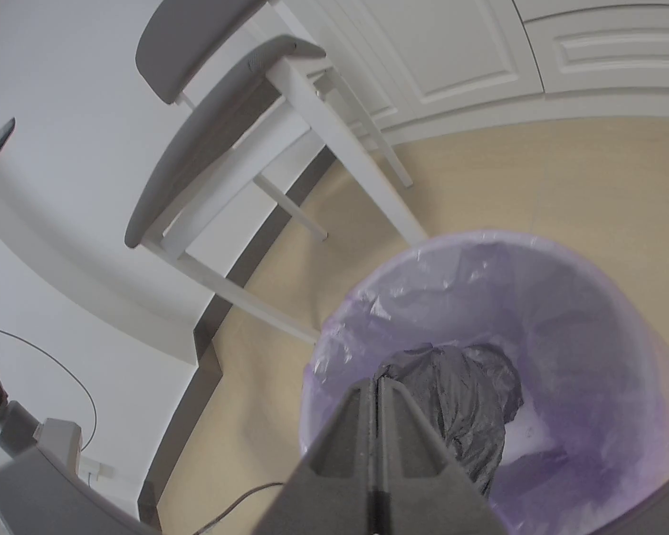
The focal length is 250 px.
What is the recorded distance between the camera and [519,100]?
17.01 inches

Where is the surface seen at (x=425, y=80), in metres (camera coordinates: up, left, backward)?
(0.528, -0.242, -0.553)

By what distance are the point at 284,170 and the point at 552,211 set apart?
1.061 meters

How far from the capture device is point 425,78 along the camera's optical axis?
54.7 cm

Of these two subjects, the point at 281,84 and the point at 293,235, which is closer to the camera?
the point at 281,84

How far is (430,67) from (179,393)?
1265 mm

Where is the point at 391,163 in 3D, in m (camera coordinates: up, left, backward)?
(0.282, -0.148, -0.617)

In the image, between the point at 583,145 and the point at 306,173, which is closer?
the point at 583,145

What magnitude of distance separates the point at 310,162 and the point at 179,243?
0.952m

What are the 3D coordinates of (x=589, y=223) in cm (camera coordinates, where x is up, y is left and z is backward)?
(6.9, -41.4, -26.9)

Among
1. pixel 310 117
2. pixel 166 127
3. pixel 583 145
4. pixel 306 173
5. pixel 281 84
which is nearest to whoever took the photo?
pixel 281 84

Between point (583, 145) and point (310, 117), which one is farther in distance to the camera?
point (583, 145)

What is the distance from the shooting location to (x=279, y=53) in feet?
0.564

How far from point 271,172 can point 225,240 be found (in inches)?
14.36

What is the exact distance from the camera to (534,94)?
390 mm

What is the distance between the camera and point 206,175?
0.275 meters

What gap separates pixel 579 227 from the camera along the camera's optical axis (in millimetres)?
282

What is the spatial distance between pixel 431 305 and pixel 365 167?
0.164 metres

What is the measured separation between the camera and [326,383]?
0.194 metres

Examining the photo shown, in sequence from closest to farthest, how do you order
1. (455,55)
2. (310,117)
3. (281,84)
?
1. (281,84)
2. (310,117)
3. (455,55)

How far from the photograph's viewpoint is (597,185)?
10.89 inches

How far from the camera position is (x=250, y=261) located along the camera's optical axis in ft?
3.619

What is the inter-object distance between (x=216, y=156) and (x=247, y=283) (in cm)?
89.0
